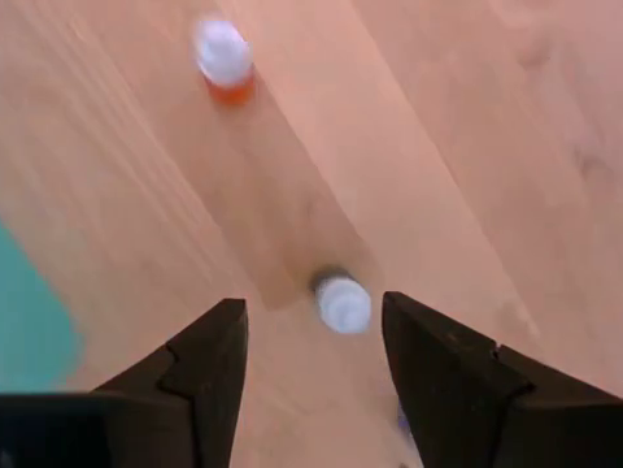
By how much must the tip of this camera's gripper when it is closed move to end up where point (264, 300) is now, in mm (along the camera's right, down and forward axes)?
(-22, 10, 71)

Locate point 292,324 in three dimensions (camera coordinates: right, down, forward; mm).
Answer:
(-9, 39, 183)

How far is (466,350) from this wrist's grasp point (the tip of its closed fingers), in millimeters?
44

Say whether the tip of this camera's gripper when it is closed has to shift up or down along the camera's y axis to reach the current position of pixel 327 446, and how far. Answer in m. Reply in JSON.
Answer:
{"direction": "down", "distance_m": 0.077}

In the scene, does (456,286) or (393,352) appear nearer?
(393,352)

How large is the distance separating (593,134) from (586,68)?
0.093 ft

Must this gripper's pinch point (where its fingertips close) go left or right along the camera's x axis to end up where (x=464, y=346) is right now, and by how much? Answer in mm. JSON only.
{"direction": "right", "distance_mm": 25}

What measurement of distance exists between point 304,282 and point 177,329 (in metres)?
0.06

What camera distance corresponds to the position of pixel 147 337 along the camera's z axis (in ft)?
0.58

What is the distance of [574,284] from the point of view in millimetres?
197

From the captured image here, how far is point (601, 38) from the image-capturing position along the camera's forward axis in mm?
188

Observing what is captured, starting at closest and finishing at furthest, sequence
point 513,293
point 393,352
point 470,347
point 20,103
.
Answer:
point 470,347 < point 393,352 < point 20,103 < point 513,293

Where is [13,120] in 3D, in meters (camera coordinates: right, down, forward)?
(-0.123, -0.047, 0.162)

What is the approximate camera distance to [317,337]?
0.18 meters

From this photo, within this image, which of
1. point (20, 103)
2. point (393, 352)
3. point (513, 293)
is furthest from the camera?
point (513, 293)

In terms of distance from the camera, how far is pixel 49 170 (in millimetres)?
165

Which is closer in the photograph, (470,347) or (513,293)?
(470,347)

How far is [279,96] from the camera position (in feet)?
0.57

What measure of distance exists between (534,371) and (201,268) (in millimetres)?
136

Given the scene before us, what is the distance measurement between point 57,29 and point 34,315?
0.12 m

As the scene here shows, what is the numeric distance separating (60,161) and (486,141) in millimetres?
180

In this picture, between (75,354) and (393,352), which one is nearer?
(393,352)

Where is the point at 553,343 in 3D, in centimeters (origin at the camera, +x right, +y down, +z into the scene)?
(10.8, 4.9, 19.8)

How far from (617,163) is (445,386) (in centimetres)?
17.1

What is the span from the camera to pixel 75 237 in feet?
0.55

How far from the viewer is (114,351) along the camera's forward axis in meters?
0.17

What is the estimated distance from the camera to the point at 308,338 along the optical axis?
0.604 feet
